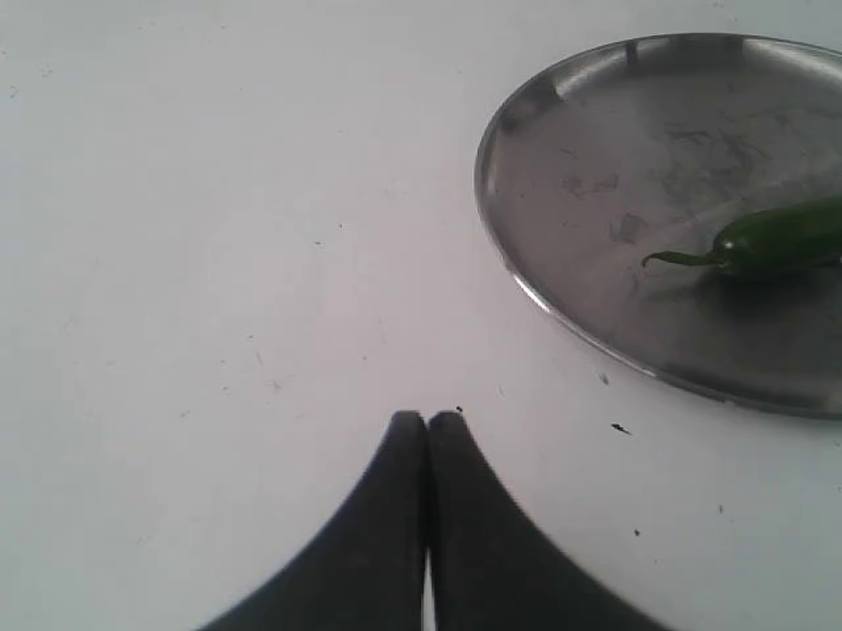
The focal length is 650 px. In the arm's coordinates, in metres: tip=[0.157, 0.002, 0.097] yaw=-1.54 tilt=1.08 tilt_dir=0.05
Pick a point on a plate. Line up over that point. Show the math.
Plate: pixel (641, 143)
Spot straight below the gripper: (432, 611)
Offset right in the picture: about 0.112 m
Offset up in the picture: about 0.230 m
Picture right, in the arm's axes = (cos(yaw), sin(yaw)) = (cos(-1.54), sin(-1.54)) = (0.031, -1.000)
Picture up, in the arm's axes = (-sin(yaw), cos(yaw)) = (1.000, 0.031)
Move = offset right * picture right + offset up * picture up = 0.112 * (0.031, -1.000) + 0.230 * (1.000, 0.031) = (0.233, -0.105) m
Target = tip + move = (0.157, 0.002) + (0.233, -0.105) = (0.390, -0.103) m
Length of the move = sqrt(0.233^2 + (-0.105)^2) = 0.256 m
Lined up before the move (within 0.02 m)? 0.256 >= 0.02, so no
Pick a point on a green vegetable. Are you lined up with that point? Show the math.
Green vegetable: pixel (776, 242)
Spot straight below the gripper: (432, 611)
Offset right in the picture: about 0.139 m
Offset up in the picture: about 0.133 m
Picture right, in the arm's axes = (cos(yaw), sin(yaw)) = (cos(-1.54), sin(-1.54)) = (0.031, -1.000)
Picture up, in the arm's axes = (-sin(yaw), cos(yaw)) = (1.000, 0.031)
Move = offset right * picture right + offset up * picture up = 0.139 * (0.031, -1.000) + 0.133 * (1.000, 0.031) = (0.137, -0.135) m
Target = tip + move = (0.157, 0.002) + (0.137, -0.135) = (0.294, -0.133) m
Length of the move = sqrt(0.137^2 + (-0.135)^2) = 0.192 m
Lined up (within 0.02 m)? 0.192 >= 0.02, so no
